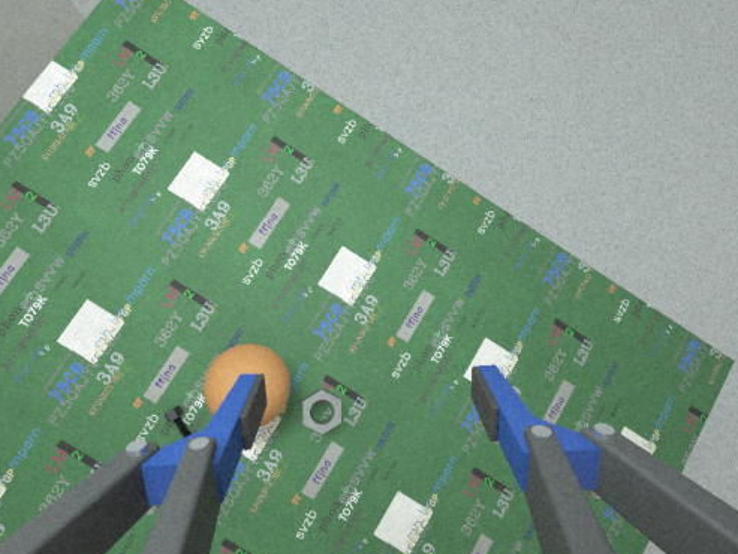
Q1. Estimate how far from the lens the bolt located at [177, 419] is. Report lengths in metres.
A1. approx. 0.377 metres

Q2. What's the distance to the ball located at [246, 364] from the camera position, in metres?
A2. approx. 0.338 metres

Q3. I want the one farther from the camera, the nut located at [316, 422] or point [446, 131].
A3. point [446, 131]

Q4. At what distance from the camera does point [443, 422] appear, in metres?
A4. approx. 0.412 metres

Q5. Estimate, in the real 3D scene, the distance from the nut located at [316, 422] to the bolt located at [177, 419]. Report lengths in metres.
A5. approx. 0.115 metres

